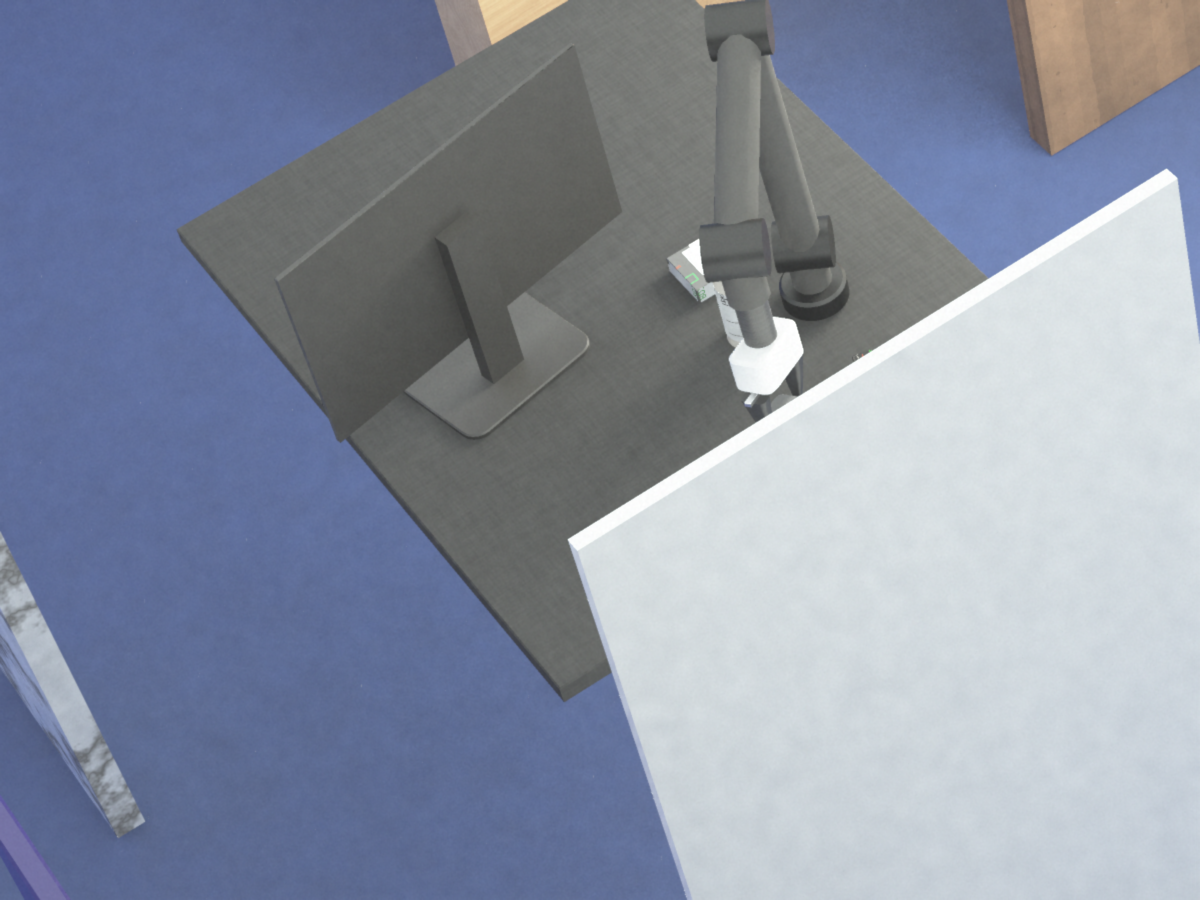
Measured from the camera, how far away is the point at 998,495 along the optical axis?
4.715m

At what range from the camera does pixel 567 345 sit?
5306 millimetres

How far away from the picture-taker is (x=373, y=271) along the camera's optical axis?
5055 mm

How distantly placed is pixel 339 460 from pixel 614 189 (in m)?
1.234

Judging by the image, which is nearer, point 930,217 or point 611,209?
point 611,209

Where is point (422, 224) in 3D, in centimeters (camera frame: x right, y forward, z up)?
(-22.4, 507.6, 28.5)

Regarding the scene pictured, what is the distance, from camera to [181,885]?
5.920 m

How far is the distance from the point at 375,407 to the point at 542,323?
287mm

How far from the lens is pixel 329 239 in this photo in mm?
4971

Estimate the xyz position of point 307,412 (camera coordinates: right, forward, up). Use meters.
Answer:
(-0.472, 6.484, 0.061)

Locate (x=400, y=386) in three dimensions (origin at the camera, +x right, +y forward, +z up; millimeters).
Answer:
(-258, 5201, 82)

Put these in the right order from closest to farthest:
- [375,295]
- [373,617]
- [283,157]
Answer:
[375,295], [373,617], [283,157]

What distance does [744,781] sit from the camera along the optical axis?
478.4cm

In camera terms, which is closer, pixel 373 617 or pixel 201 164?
pixel 373 617

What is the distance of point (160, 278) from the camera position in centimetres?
675.1

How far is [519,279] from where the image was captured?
5.261 meters

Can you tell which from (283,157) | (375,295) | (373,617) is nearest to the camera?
(375,295)

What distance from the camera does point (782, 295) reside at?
5.256m

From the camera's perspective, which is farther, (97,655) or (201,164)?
(201,164)

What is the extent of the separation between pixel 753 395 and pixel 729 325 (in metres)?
0.465

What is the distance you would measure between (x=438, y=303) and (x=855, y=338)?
1.787 ft

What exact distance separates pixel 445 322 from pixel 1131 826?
112.6cm

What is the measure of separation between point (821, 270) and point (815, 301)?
0.043 meters
